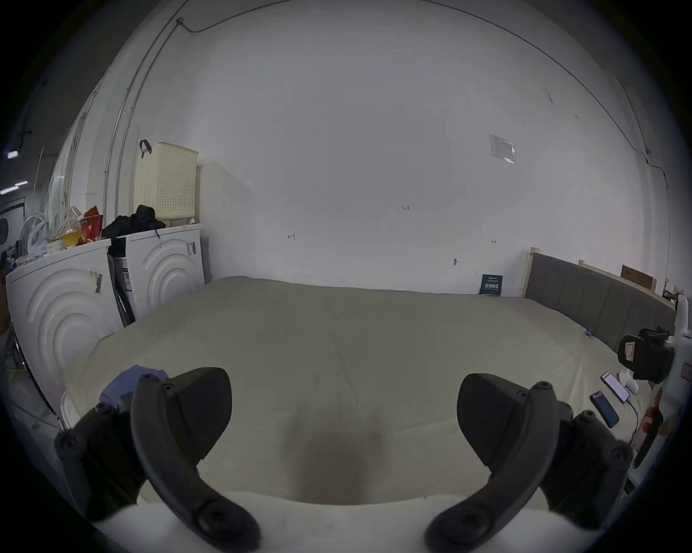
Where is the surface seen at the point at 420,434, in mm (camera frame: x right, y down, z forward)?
(137, 291, 290)

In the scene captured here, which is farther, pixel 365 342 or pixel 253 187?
pixel 253 187

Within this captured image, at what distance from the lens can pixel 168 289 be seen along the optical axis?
808mm

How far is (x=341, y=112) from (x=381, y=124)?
0.803 feet

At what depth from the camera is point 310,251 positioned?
3.806 feet

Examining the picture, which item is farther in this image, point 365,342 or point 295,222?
point 295,222

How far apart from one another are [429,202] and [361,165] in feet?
1.417

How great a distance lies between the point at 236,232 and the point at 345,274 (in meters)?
0.745

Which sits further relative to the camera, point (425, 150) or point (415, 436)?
point (425, 150)

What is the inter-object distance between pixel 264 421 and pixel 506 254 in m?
1.495

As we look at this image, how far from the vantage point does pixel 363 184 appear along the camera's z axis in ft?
3.437

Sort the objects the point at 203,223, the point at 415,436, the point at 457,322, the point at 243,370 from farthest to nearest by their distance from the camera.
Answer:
the point at 203,223 → the point at 457,322 → the point at 243,370 → the point at 415,436

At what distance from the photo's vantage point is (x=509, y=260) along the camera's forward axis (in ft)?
3.552

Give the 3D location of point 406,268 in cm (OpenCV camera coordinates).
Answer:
(34.5, -5.0, 114.7)

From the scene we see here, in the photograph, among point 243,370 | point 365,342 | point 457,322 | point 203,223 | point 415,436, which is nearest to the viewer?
point 415,436

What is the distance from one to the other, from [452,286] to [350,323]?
780 mm

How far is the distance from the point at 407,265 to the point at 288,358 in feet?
2.833

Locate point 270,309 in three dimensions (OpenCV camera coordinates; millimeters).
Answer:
(-303, 129, 775)

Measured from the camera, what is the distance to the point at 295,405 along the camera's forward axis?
35.2 centimetres

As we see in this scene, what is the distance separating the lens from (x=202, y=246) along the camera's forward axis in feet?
3.938

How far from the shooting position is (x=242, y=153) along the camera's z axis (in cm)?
103.3

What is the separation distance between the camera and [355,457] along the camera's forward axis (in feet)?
0.819

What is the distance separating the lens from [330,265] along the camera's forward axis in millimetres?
1172
